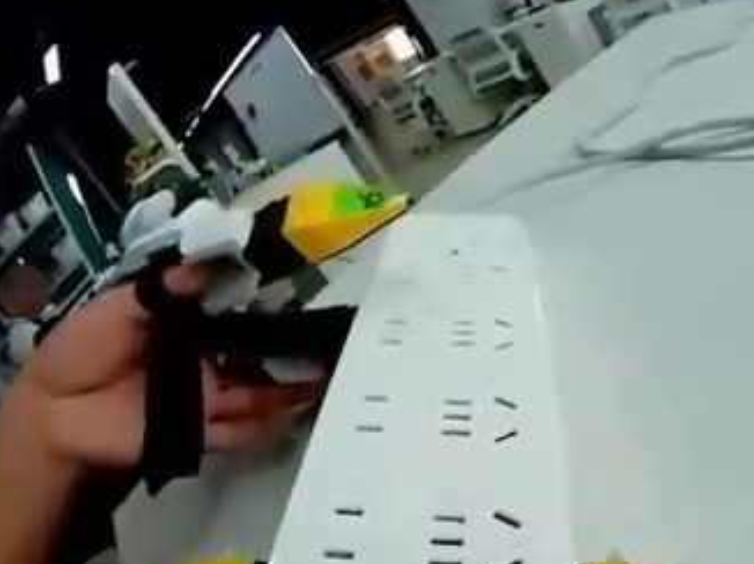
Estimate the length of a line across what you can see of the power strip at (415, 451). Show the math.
Physical size ≈ 6.6 cm
Edges: (308, 447), (564, 457)
Size in the image = √((564 − 308)² + (457 − 447)²) = 256 px
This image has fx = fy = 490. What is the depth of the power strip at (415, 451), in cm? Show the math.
Depth = focal length × physical size / size in the image = 490 × 6.6 / 256 = 12.6 cm
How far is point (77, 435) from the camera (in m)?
0.175
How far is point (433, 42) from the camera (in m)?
5.398
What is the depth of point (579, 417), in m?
0.167
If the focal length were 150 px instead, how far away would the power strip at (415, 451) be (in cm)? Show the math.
Depth = focal length × physical size / size in the image = 150 × 6.6 / 256 = 3.9 cm
